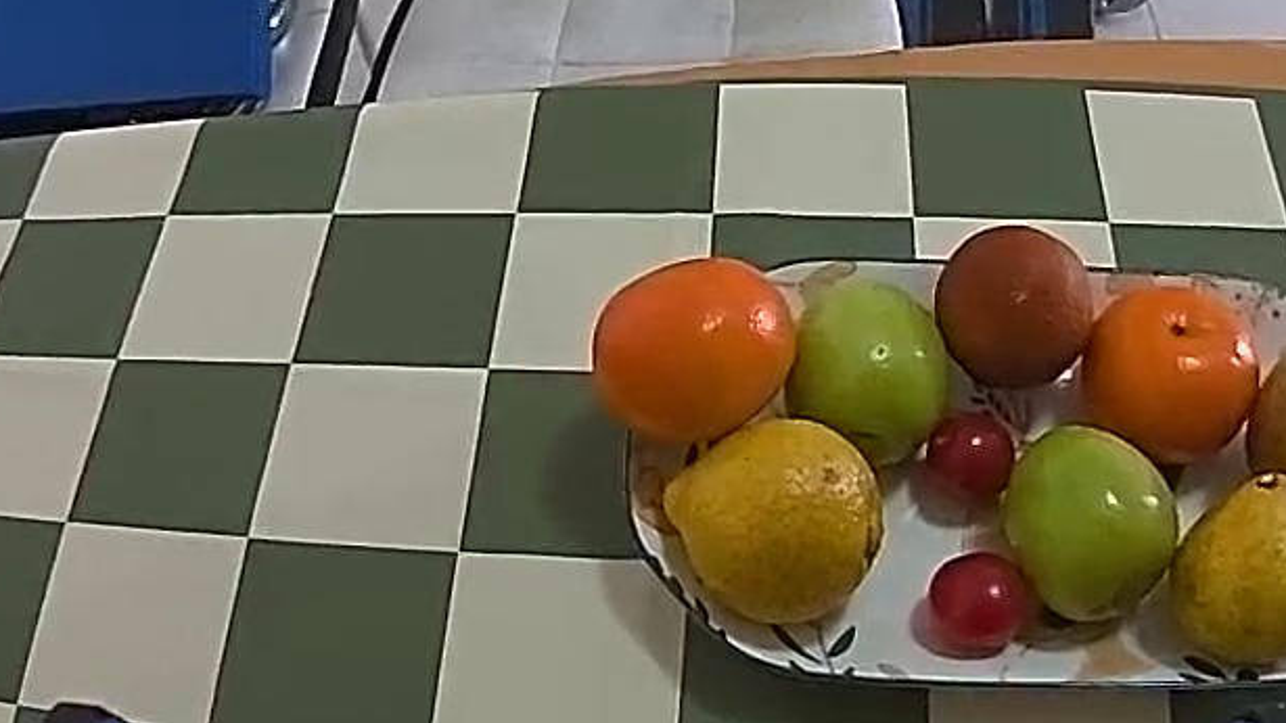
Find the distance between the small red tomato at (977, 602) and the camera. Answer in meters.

0.381 m

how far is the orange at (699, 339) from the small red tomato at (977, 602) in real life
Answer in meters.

0.118 m

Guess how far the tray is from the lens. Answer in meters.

0.396 m

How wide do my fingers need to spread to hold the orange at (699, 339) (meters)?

0.063 m

